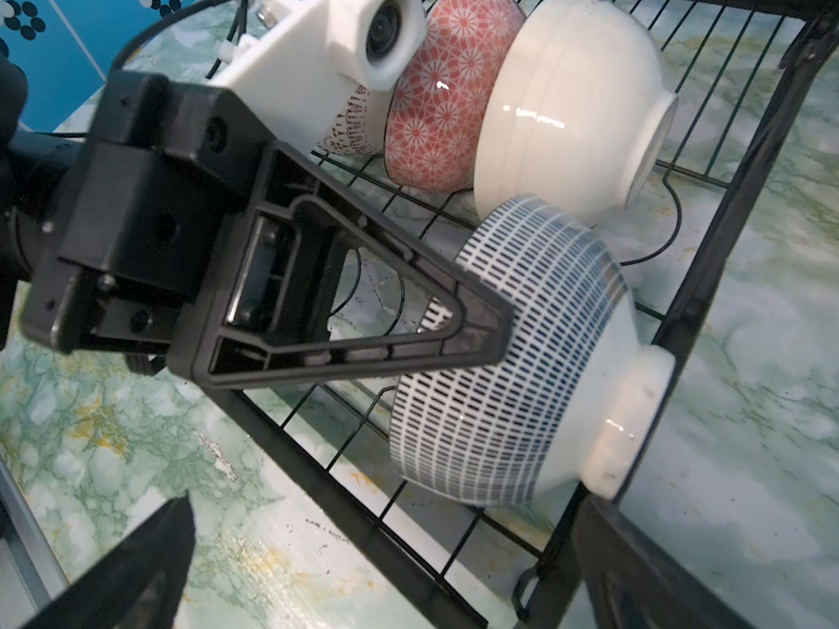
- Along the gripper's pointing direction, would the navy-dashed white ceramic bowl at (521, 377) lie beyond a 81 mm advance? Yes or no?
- No
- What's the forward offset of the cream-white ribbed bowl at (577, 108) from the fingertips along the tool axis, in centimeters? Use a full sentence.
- The gripper's remaining advance to be level with the cream-white ribbed bowl at (577, 108) is 12.6 cm.
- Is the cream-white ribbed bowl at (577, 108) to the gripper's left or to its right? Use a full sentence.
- Aligning the TCP with the cream-white ribbed bowl at (577, 108) requires a shift to the right.
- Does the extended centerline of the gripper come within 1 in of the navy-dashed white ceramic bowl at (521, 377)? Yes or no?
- No
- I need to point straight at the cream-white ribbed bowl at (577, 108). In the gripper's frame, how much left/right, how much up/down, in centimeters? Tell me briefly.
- You'd move 8.7 cm to the right and 7.8 cm up.
